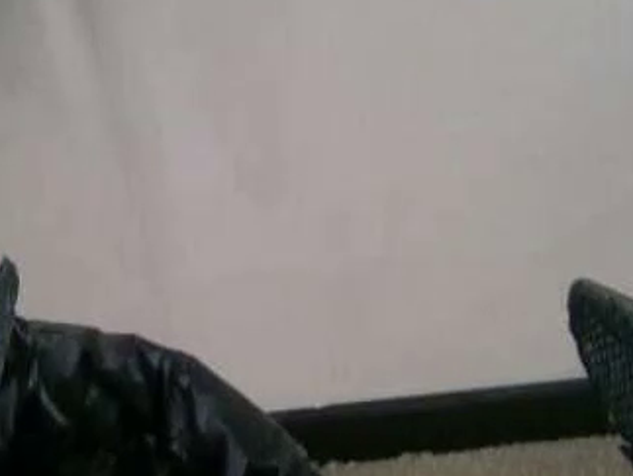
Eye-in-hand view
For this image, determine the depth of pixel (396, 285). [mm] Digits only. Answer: 532
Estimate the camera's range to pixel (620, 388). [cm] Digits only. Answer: 11.2
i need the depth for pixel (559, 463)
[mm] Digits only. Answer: 604
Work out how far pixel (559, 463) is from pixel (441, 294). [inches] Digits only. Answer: 6.9
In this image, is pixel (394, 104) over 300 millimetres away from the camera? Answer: yes
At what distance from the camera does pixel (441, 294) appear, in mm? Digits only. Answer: 544
